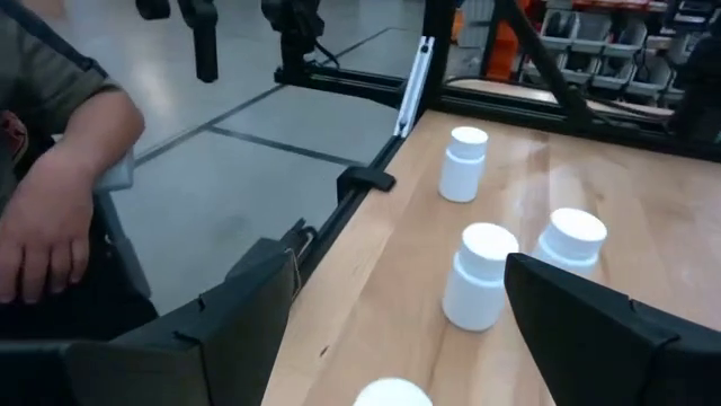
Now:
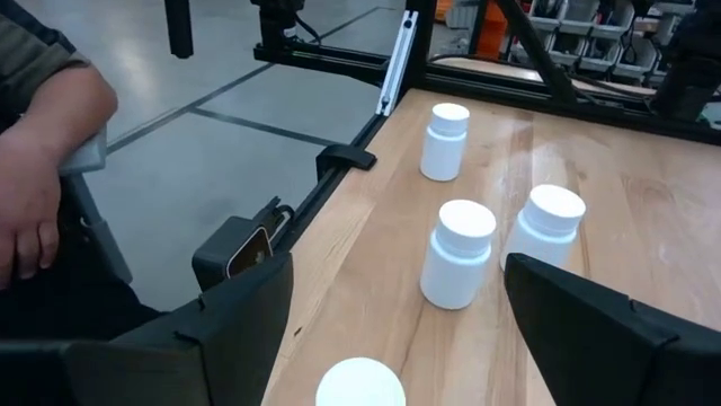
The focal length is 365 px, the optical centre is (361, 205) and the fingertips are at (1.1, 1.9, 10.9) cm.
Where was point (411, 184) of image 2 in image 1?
[430, 205]
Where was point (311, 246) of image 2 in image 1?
[334, 266]
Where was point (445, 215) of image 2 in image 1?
[468, 239]
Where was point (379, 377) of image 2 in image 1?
[409, 397]
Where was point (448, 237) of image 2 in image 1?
[471, 259]
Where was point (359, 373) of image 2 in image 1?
[391, 394]
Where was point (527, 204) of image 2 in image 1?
[549, 227]
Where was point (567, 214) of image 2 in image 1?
[589, 238]
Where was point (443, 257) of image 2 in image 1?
[466, 279]
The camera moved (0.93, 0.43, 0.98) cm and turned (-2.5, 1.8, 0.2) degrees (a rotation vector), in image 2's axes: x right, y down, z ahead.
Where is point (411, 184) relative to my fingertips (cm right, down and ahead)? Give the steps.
Match in image 1: (430, 205)
Lens distortion: small
Without the rotation = (430, 205) rotated by (2.5, -1.8, -0.2) degrees = (418, 189)
Parallax in x = 418 − 411 = 7 px, too small to triangulate
Estimated depth ≈ 36.7 cm
Right of the camera = (x − centre x) × depth ÷ focal length = (411 − 361) × 36.7 ÷ 365 = 5.0 cm
Down from the camera = (y − centre y) × depth ÷ focal length = (184 − 205) × 36.7 ÷ 365 = -2.1 cm
From the fingertips = (right, down, depth) − fingertips = (5.0, -2.1, 36.7) − (1.1, 1.9, 10.9) = (3.9, -4.0, 25.8) cm
Between the fingers? no
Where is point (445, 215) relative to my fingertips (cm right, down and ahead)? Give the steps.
Match in image 1: (468, 239)
Lens distortion: small, but the parallax is too slight for a reliable depth
Estimated depth ≈ 22.4 cm
Right of the camera = (x − centre x) × depth ÷ focal length = (445 − 361) × 22.4 ÷ 365 = 5.2 cm
Down from the camera = (y − centre y) × depth ÷ focal length = (215 − 205) × 22.4 ÷ 365 = 0.6 cm
From the fingertips = (right, down, depth) − fingertips = (5.2, 0.6, 22.4) − (1.1, 1.9, 10.9) = (4.1, -1.3, 11.5) cm
Between the fingers? no
